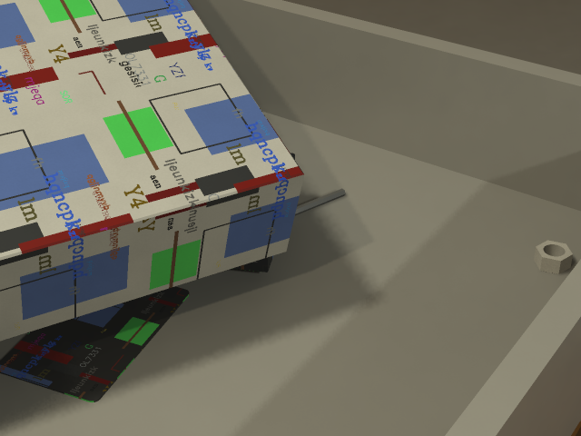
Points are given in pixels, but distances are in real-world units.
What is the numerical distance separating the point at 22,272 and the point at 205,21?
0.971ft

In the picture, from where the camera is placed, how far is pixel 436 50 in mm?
579

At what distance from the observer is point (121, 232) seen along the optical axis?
42.5cm

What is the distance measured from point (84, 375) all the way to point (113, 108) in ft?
0.39

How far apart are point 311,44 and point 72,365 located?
257 millimetres

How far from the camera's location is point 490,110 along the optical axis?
22.69 inches

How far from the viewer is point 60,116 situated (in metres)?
0.46

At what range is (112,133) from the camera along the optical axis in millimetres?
453

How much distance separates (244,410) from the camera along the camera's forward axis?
17.47 inches

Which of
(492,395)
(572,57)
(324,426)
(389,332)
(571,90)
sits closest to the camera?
(492,395)

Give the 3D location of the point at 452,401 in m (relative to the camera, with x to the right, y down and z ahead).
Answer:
(0.069, 0.078, 0.448)

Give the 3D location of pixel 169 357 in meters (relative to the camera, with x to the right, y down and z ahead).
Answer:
(-0.054, 0.063, 0.472)

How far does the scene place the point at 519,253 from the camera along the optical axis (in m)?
0.54

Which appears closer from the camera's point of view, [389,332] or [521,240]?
[389,332]

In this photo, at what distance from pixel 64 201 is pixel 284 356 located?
0.12 m

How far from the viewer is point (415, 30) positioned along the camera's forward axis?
2425 mm

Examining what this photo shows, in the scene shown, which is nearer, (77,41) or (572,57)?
(77,41)
